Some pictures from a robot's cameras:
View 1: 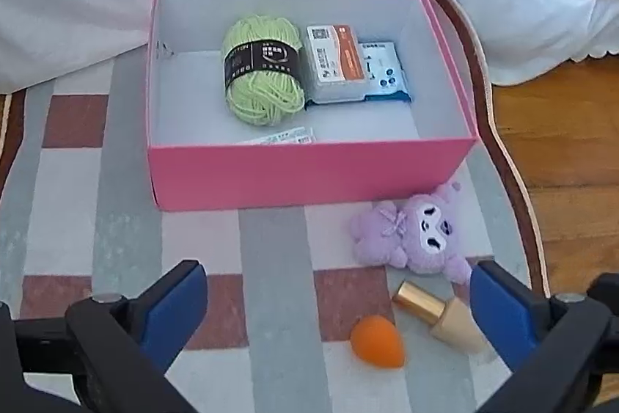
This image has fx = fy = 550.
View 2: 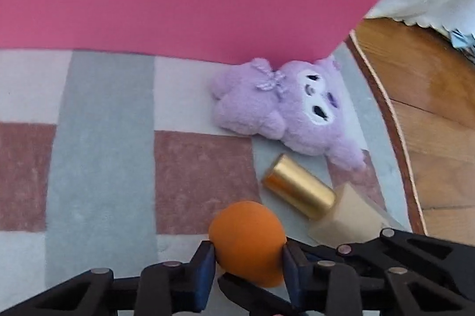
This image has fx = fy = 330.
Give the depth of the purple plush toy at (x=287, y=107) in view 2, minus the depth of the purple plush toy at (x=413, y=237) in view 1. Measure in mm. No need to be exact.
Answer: -263 millimetres
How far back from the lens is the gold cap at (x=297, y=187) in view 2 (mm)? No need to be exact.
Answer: roughly 195 millimetres
